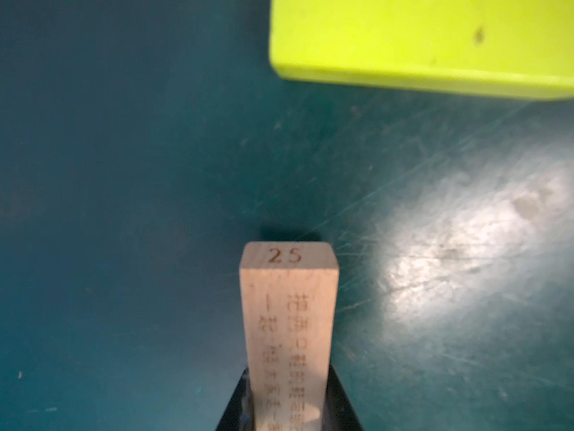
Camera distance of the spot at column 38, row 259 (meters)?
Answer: Somewhere near 0.094 meters.
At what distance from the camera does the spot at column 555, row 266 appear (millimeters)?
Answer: 64 millimeters, roughly.
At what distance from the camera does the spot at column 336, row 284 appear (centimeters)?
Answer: I'd estimate 6.0 centimeters.
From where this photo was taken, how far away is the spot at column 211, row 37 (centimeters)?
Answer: That's 5.8 centimeters.
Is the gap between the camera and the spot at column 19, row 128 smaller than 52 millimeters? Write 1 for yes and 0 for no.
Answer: 0
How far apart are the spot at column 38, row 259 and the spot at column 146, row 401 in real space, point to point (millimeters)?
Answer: That's roughly 80 millimeters.
